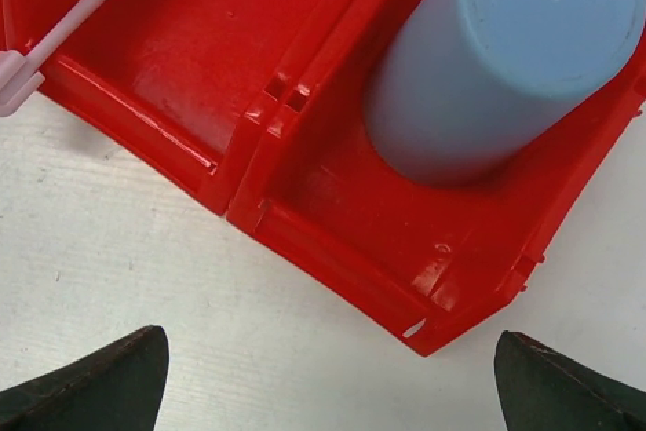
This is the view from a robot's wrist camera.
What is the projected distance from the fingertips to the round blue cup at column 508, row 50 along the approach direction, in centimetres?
Approx. 7.4 centimetres
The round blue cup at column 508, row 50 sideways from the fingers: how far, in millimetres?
Right 54 millimetres
